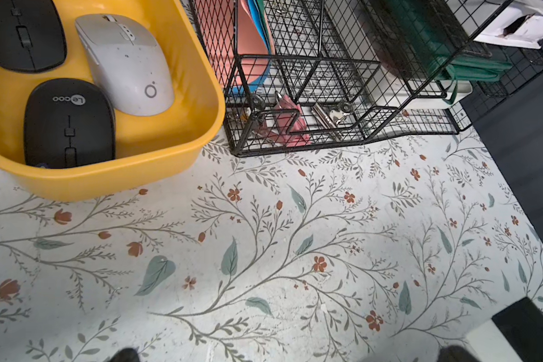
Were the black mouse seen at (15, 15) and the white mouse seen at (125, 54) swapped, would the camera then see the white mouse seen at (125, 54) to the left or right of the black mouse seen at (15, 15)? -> left
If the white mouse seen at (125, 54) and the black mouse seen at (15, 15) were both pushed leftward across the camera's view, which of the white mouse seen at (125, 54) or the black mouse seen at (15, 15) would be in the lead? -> the black mouse
